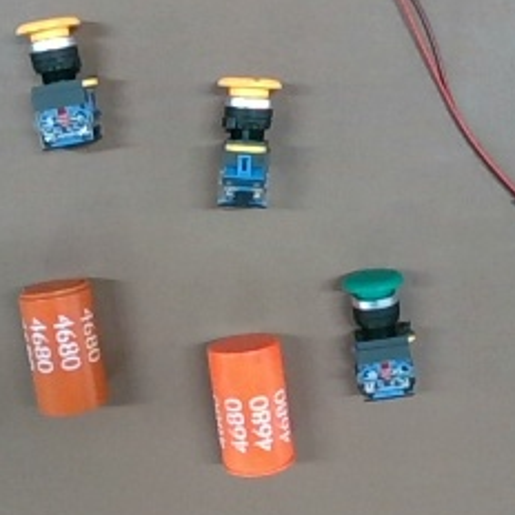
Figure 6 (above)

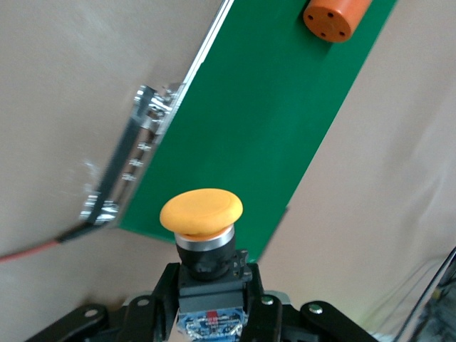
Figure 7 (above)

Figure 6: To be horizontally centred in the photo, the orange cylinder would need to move right.
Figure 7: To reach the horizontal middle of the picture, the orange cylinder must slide left.
